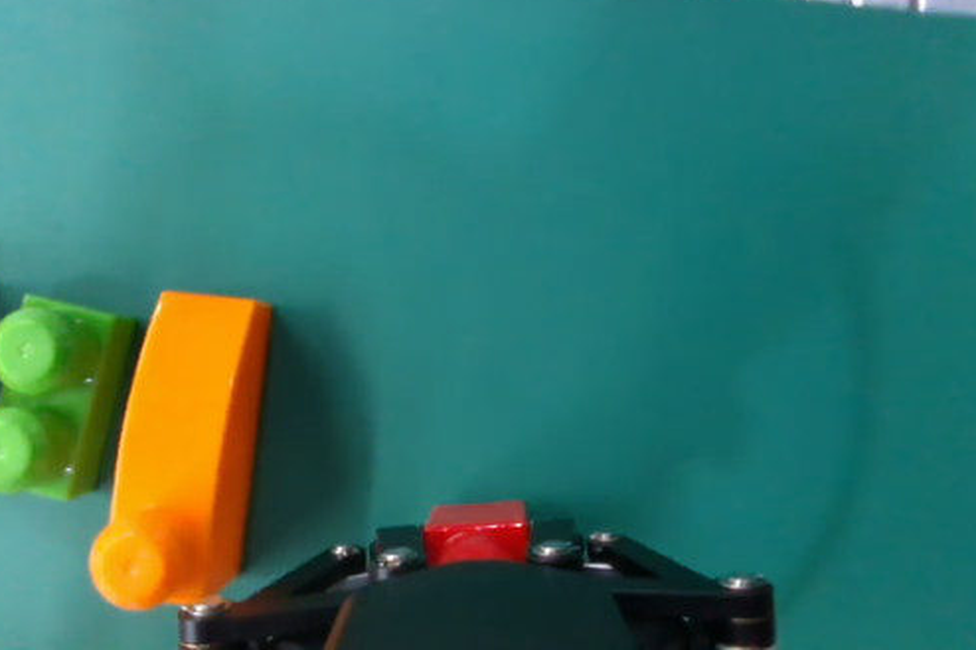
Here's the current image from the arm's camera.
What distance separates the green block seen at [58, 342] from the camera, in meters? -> around 0.274 meters
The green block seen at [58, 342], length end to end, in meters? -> around 0.060 meters
